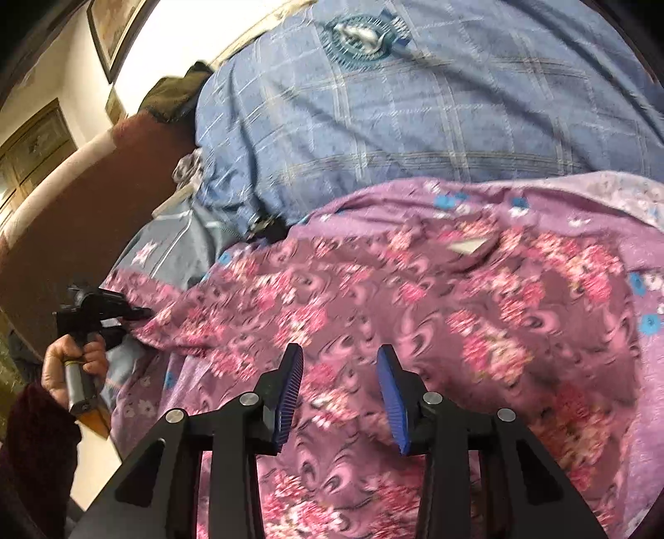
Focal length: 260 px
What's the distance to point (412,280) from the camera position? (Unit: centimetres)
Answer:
Around 21.6 centimetres
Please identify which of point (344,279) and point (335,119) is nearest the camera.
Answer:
Point (344,279)
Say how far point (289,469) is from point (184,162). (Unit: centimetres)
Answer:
Around 77.9 centimetres
